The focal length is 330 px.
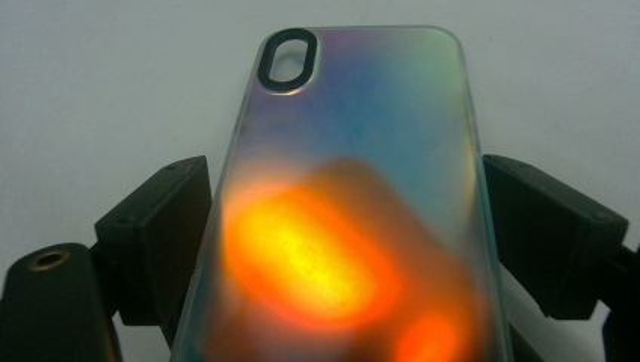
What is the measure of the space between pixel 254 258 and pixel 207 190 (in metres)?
0.03

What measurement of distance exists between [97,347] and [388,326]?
48 mm

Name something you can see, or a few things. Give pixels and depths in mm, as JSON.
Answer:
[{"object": "iridescent phone case", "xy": [355, 187], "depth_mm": 77}]

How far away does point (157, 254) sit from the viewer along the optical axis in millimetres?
66

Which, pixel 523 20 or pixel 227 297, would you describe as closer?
pixel 227 297

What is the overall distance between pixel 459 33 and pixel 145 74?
13.3 centimetres

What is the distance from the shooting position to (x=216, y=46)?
0.472ft

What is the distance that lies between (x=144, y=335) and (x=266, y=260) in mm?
52

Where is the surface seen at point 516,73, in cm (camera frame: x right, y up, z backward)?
(7.3, 4.0, -12.0)

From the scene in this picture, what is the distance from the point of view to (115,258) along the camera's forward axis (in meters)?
0.06

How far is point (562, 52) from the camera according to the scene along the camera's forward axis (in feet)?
0.40

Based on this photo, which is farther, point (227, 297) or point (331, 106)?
point (331, 106)

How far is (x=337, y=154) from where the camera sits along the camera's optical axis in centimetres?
8.2

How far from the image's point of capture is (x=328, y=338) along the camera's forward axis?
63 mm

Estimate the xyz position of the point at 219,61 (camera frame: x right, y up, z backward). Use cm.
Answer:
(-4.3, 5.1, -14.0)

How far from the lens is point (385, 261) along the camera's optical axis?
2.71 inches

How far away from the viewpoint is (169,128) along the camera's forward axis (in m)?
0.13

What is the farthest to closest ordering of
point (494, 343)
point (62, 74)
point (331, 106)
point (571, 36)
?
point (62, 74)
point (571, 36)
point (331, 106)
point (494, 343)
